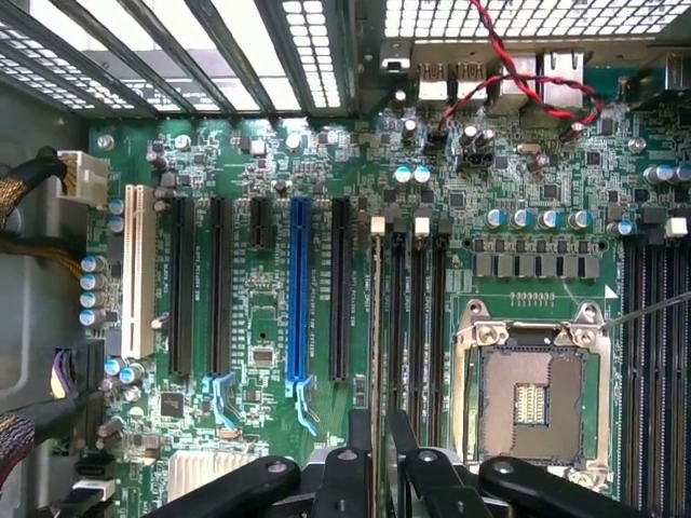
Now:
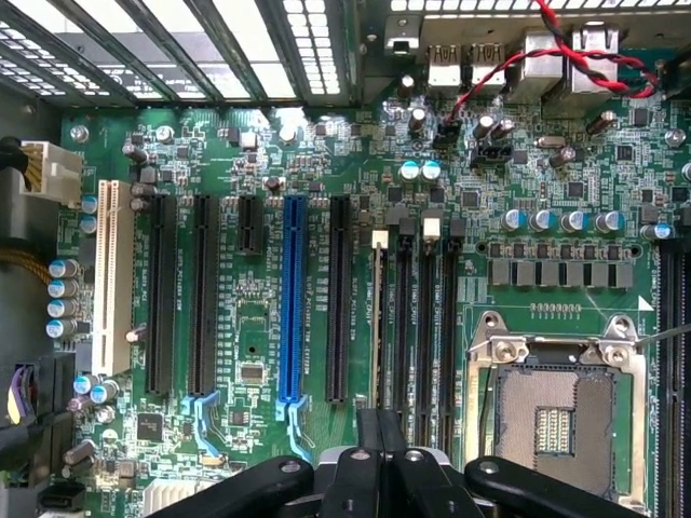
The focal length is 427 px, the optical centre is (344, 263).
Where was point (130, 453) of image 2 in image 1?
[154, 428]
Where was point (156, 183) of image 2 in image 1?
[175, 187]
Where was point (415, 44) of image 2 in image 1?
[406, 64]
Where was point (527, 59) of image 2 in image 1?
[503, 80]
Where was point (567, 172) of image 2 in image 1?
[542, 175]
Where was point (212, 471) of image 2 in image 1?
[228, 443]
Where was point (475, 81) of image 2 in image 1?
[460, 96]
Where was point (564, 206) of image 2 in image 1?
[539, 206]
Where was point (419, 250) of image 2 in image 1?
[411, 246]
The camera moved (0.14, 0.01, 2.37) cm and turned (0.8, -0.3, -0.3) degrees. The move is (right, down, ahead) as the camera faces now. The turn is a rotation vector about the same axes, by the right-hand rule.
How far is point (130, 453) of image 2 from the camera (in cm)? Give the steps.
Match in image 1: (154, 428)
Lens distortion: small
With the camera's turn undone = (154, 428) rotated by (-0.8, 0.3, 0.3) degrees = (155, 433)
Shift in x = 155 − 130 = 25 px
Pixels from centre = 155 − 344 = -189 px
Depth = (focal length × move right − pixels from centre × move ahead) ÷ shift = (427 × 0.14 − (-189) × 2.37) ÷ 25 = (59.78 − (-447.93)) ÷ 25 = 507.71 ÷ 25 = 20.3 cm
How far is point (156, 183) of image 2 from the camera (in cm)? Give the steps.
Match in image 1: (175, 187)
Lens distortion: small
With the camera's turn undone = (175, 187) rotated by (-0.8, 0.3, 0.3) degrees = (178, 192)
Shift in x = 178 − 156 = 22 px
Pixels from centre = 178 − 344 = -166 px
Depth = (focal length × move right − pixels from centre × move ahead) ÷ shift = (427 × 0.14 − (-166) × 2.37) ÷ 22 = (59.78 − (-393.42)) ÷ 22 = 453.2 ÷ 22 = 20.6 cm
